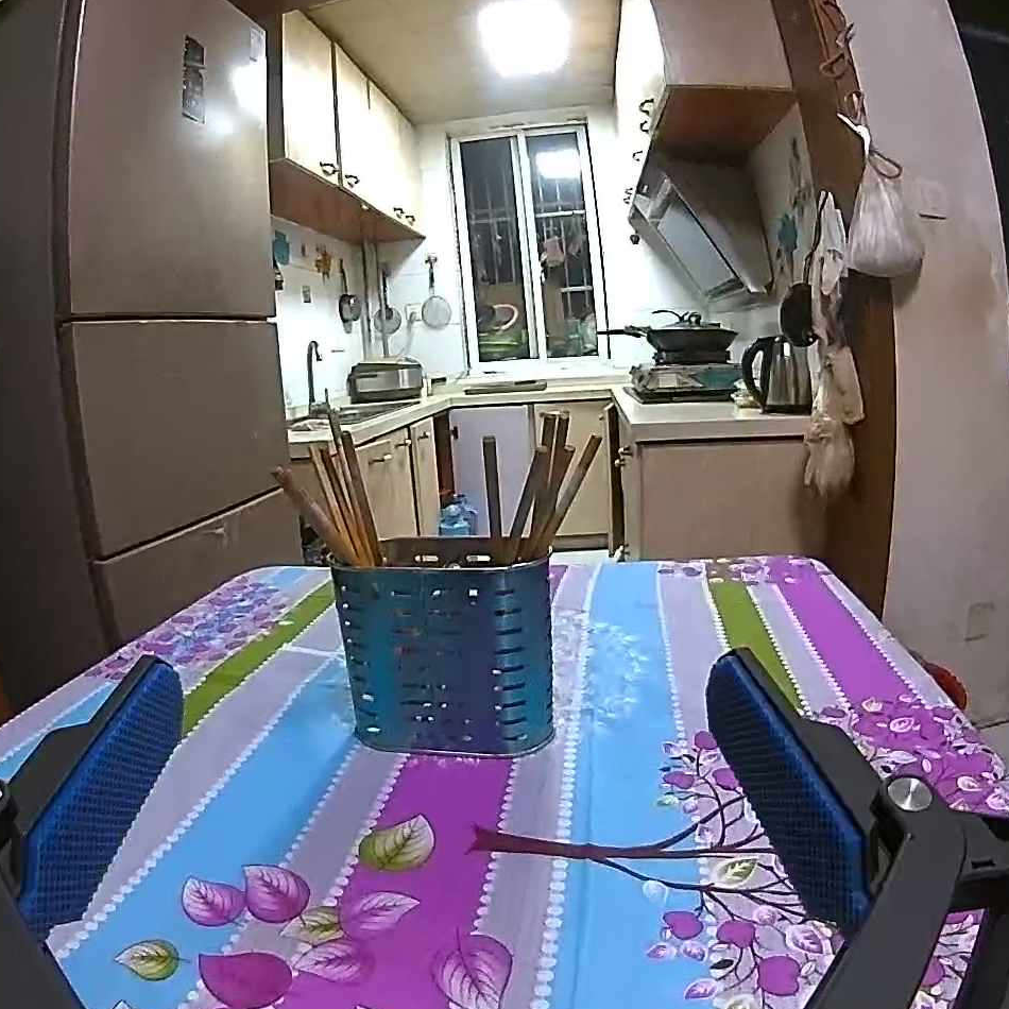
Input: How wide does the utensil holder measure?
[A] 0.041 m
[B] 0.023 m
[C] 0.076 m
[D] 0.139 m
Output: D
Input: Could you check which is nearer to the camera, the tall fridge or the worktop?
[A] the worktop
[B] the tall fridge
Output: A
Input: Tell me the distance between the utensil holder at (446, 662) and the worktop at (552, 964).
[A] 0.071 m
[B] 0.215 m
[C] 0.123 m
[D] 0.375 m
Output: B
